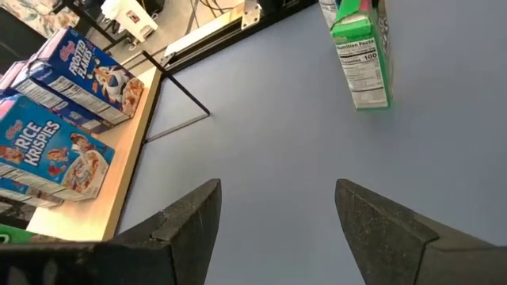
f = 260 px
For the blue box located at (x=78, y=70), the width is 8.1 cm.
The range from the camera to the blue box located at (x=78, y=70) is 32.4 cm.
